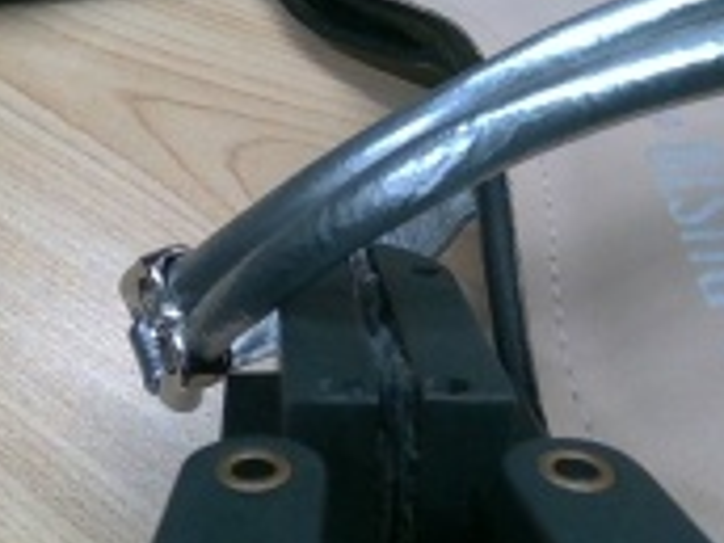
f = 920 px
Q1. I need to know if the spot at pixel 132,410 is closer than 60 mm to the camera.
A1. no

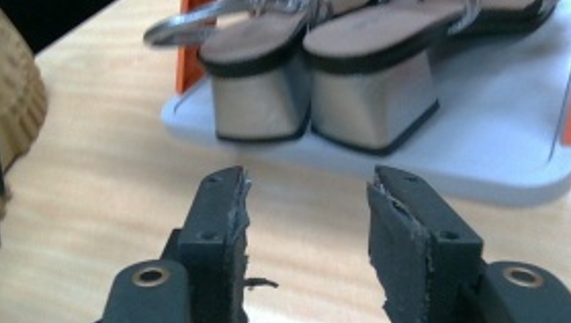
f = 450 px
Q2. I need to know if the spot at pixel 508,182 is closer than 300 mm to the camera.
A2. yes

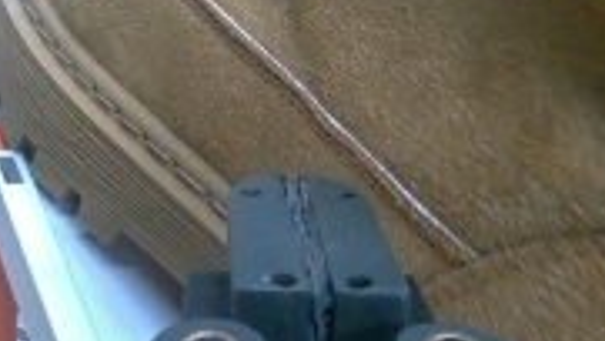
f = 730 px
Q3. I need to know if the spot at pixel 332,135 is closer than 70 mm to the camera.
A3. no

